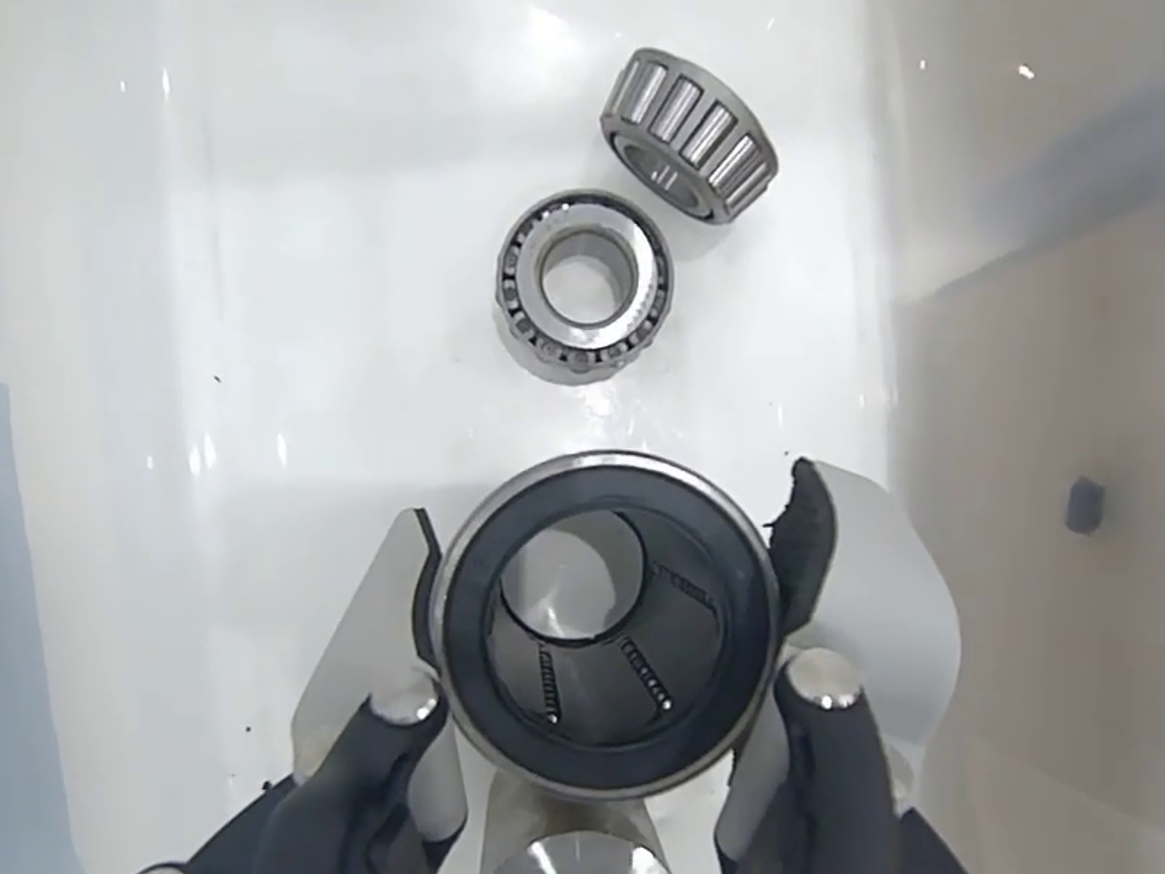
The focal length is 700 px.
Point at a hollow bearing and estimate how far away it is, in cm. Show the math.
Location: (678, 127)
Edges: (619, 77), (758, 196)
Size in the image = √((758 - 619)² + (196 - 77)²) = 183 px
Physical size ≈ 3.5 cm
Depth = focal length · physical size / size in the image = 700 · 3.5 / 183 = 13.4 cm
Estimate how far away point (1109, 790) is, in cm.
11.6
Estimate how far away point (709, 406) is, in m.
0.162
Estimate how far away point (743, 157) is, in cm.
13.0
